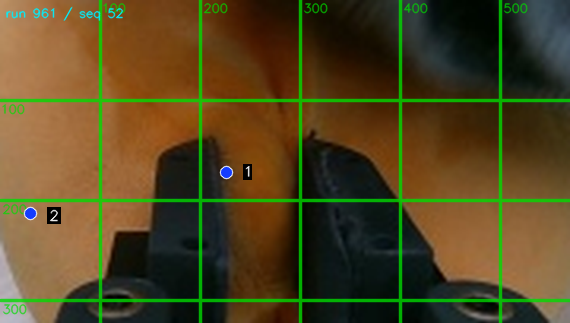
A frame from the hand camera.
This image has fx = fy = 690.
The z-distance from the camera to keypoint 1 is 100 mm.
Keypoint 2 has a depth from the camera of 107 mm.
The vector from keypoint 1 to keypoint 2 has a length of 34 mm.
